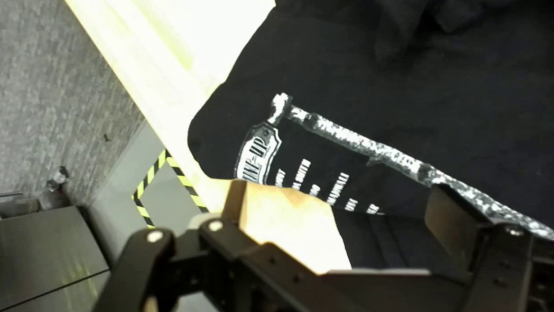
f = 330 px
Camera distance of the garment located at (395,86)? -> 9.5 inches
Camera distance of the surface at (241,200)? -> 5.2 inches
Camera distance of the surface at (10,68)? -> 101.7 inches
